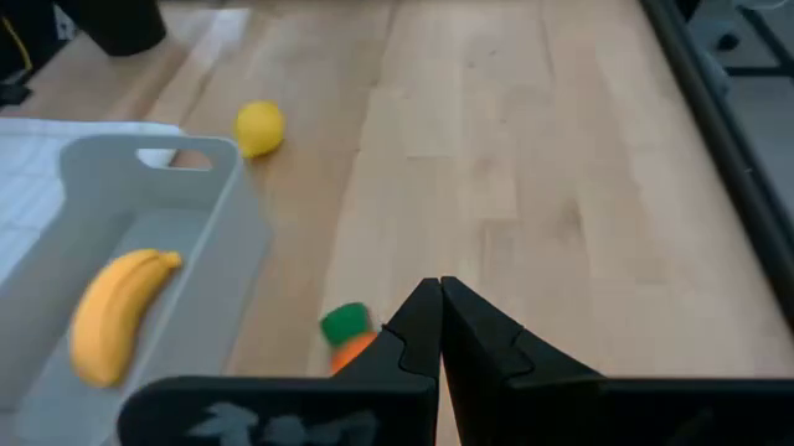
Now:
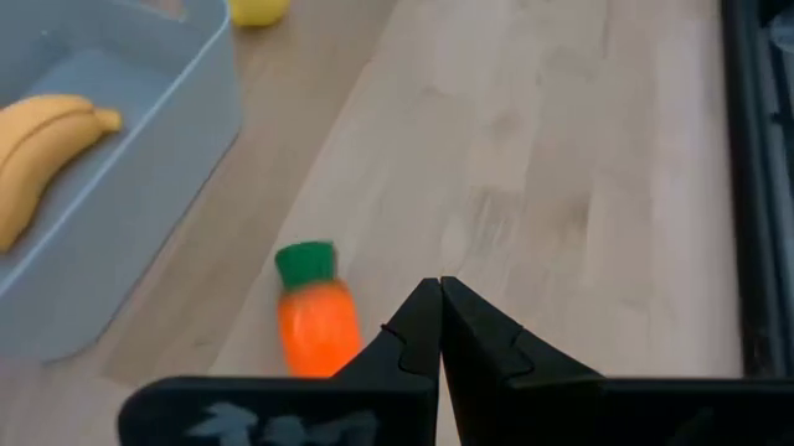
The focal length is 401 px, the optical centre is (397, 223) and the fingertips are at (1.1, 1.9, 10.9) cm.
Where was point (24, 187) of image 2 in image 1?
[123, 326]
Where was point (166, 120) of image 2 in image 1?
[213, 243]
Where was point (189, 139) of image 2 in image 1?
[233, 253]
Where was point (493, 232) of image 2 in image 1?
[498, 255]
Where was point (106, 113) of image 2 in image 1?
[168, 255]
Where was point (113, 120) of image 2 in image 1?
[175, 258]
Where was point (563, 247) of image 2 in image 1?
[566, 250]
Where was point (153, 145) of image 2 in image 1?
[208, 265]
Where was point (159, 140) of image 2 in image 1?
[211, 260]
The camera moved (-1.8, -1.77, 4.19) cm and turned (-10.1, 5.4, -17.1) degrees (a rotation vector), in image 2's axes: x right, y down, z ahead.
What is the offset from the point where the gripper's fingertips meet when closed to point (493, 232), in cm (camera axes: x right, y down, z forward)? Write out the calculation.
Same point in image 1: (498, 255)
Lens distortion: small
With the camera's turn undone = (498, 255) rotated by (10.1, -5.4, 17.1) degrees = (456, 207)
Shift in x = 456 - 493 = -37 px
Pixels from centre = 456 - 397 = 59 px
Depth = (focal length * move right - pixels from centre * move ahead) / shift = (401 * (-1.8) - 59 * 4.19) / (-37) = (-721.8 - 247.21) / (-37) = -969.01 / (-37) = 26.2 cm
Right of the camera = (x - centre x) * depth / focal length = (493 - 397) * 26.2 / 401 = 6.3 cm
Down from the camera = (y - centre y) * depth / focal length = (232 - 223) * 26.2 / 401 = 0.6 cm
From the fingertips = (right, down, depth) - fingertips = (6.3, 0.6, 26.2) - (1.1, 1.9, 10.9) = (5.2, -1.3, 15.3) cm
Between the fingers? no
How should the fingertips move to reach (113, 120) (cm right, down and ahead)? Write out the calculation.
Same point in image 1: (175, 258)
Lens distortion: small, but the parallax is too slight for a reliable depth
Estimated depth ~ 24.1 cm
Right of the camera ~ -17.3 cm
Down from the camera ~ -6.3 cm
From the fingertips = (right, down, depth) - fingertips = (-17.3, -6.3, 24.1) - (1.1, 1.9, 10.9) = (-18.4, -8.2, 13.2) cm
Between the fingers? no
